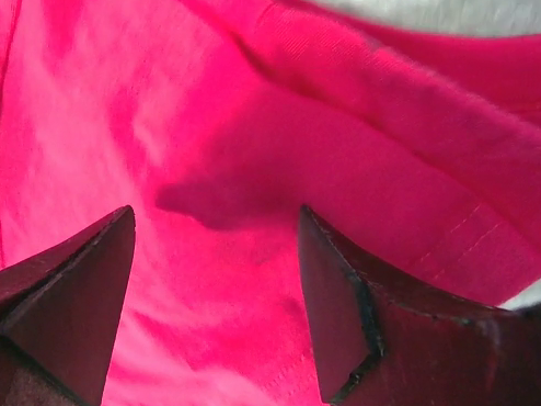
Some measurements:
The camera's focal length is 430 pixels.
How far forward is the cloth located at (199, 122), measured from the fingertips along where the gripper points, in inches?
Answer: 0.7 inches.
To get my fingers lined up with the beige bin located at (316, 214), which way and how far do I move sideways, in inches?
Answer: Not in frame.
